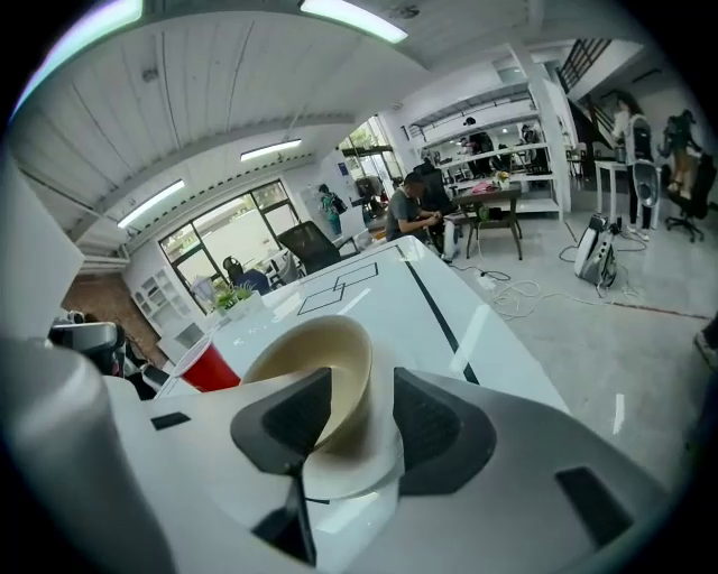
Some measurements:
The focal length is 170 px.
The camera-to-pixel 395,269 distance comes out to 0.30m.
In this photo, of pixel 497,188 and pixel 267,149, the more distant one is pixel 267,149.
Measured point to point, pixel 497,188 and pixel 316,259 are 1.83m apart.
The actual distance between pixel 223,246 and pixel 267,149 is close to 2.45m.
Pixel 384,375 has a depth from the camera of 0.14m.
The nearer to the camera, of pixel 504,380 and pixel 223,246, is pixel 504,380.
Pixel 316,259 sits 1.61m from the camera.
